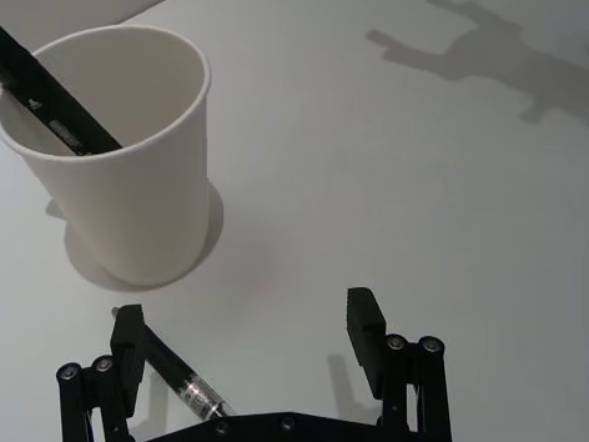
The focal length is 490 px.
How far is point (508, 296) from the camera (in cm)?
24.0
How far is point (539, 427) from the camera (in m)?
0.200
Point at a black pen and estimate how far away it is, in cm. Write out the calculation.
Pixel: (26, 79)
Edge pixels: (14, 97), (44, 67)
Size in the image = √((44 − 14)² + (97 − 67)²) = 42 px
Actual size ≈ 1.8 cm
Distance from the camera = focal length × actual size / size in the image = 490 × 1.8 / 42 = 21.0 cm
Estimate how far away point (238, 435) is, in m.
0.114
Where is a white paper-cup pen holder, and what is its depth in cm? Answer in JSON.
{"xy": [137, 202], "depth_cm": 20.0}
